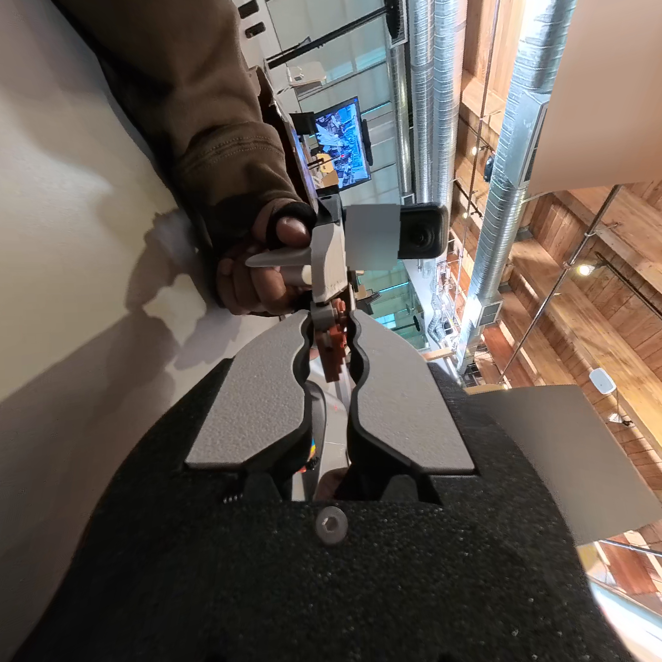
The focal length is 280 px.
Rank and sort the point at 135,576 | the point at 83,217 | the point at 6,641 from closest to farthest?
the point at 135,576, the point at 6,641, the point at 83,217

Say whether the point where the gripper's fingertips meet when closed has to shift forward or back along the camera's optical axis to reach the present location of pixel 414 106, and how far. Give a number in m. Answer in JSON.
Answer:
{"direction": "forward", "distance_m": 4.675}

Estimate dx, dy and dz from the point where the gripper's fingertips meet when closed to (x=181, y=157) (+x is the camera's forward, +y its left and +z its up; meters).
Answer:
(0.061, 0.110, 0.120)

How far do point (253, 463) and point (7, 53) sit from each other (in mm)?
208

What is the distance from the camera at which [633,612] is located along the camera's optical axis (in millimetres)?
2938

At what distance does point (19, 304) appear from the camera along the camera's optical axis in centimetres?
10.1

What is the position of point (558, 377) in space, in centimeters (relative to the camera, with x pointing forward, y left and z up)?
(410.4, -335.5, -68.0)

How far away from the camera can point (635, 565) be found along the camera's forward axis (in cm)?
361.1

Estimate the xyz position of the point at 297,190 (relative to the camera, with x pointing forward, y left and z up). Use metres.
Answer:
(0.459, 0.055, 0.233)

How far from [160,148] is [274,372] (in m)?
0.225

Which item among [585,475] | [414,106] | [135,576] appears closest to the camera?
[135,576]

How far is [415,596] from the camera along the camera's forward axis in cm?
4.2

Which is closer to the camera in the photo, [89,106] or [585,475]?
[89,106]

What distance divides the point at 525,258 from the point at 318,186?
9.871 feet

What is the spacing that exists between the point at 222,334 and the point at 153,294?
68mm

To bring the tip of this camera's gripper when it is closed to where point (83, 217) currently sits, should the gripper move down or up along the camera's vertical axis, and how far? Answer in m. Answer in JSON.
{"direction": "up", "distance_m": 0.048}

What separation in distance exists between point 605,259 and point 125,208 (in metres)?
4.132

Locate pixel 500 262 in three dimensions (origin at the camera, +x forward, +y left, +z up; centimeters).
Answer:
(366.0, -222.8, 89.7)

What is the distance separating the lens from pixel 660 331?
2620 mm

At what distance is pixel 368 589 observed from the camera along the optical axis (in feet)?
0.140

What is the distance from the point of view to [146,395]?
14.1cm

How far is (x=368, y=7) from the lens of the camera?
4601 millimetres

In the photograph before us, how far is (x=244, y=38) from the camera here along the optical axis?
4.799ft

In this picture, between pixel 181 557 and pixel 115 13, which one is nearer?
pixel 181 557

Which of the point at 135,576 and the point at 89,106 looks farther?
the point at 89,106

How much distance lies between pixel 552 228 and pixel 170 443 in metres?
4.699

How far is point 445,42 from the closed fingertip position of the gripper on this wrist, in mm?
5231
